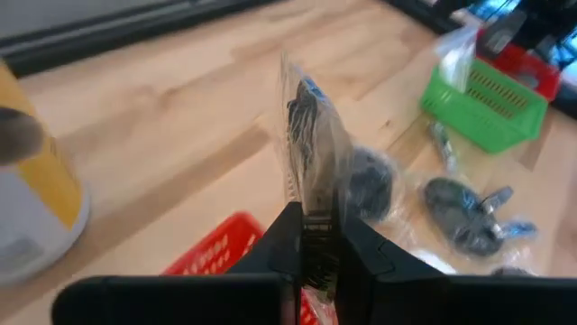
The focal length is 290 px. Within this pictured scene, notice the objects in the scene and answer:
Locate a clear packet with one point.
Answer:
(312, 135)

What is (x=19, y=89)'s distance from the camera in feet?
0.548

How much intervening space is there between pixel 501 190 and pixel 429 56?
287 mm

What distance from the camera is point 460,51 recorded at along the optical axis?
411mm

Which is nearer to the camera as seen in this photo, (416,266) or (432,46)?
(416,266)

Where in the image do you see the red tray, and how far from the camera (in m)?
(216, 253), 0.214 m

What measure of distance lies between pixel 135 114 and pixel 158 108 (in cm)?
2.4

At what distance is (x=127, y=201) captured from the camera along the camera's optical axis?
0.852ft

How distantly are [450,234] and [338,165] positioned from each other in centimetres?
28.2

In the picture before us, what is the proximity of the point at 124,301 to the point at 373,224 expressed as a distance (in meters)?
0.291

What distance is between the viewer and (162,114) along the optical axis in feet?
1.058

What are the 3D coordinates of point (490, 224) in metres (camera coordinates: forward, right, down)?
(0.321, 0.222, 0.065)

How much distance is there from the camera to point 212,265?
0.719 feet

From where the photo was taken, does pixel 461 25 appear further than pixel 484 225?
Yes

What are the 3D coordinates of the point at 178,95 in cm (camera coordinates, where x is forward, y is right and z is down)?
(34.4, -13.1, -8.3)

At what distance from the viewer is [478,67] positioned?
446mm

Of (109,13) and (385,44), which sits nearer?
(109,13)

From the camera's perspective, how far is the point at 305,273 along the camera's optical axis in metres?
0.088

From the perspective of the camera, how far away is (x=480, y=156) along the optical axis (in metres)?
0.404
